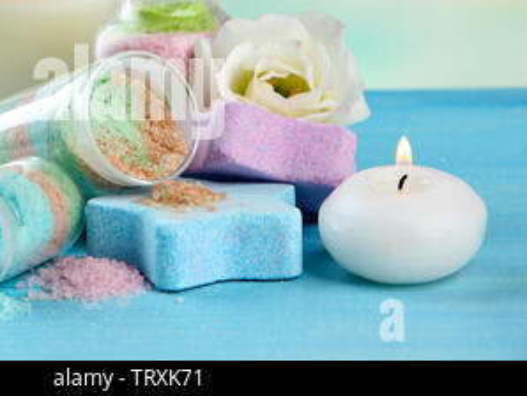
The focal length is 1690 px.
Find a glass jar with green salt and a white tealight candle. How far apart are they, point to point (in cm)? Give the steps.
Glass jar with green salt: at (98, 124), depth ≈ 56.0 cm
White tealight candle: at (402, 223), depth ≈ 51.1 cm
Offset in the image plane ≈ 9.8 cm
Depth offset = 56.0 - 51.1 = 4.9 cm
Straight-line distance = √(offset in the image plane² + depth offset²) = √(9.8² + 4.9²) = 11.0 cm
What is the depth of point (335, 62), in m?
0.59
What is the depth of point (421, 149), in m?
0.66
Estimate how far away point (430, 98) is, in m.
0.73
